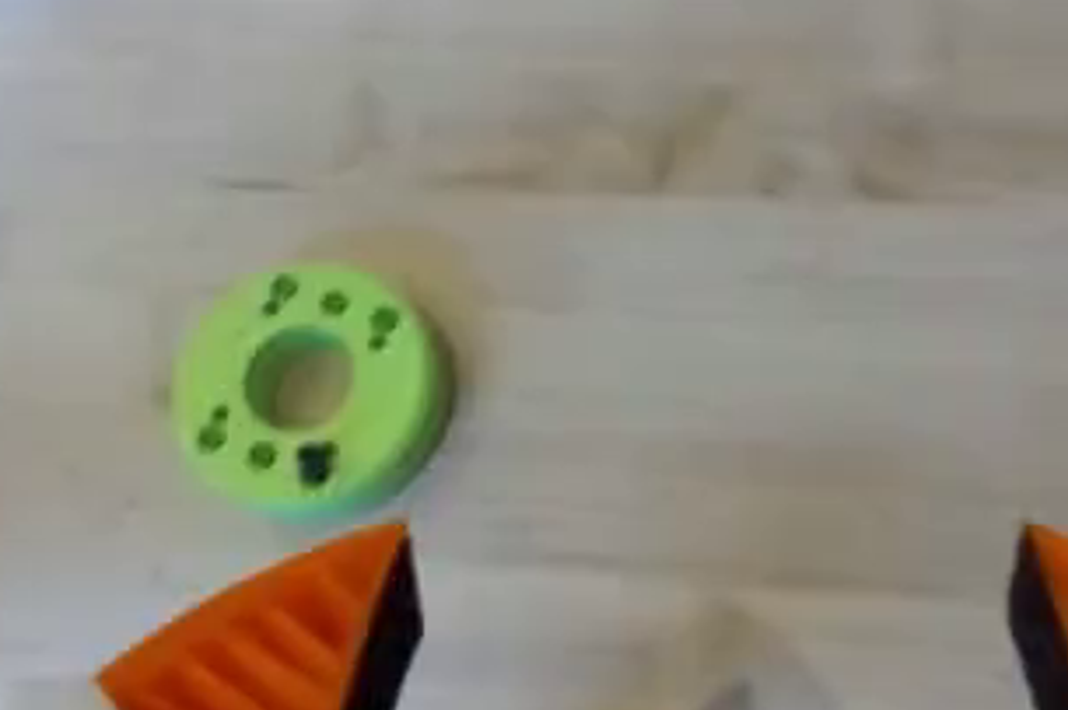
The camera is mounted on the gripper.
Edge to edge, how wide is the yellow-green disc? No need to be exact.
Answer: ~9 centimetres
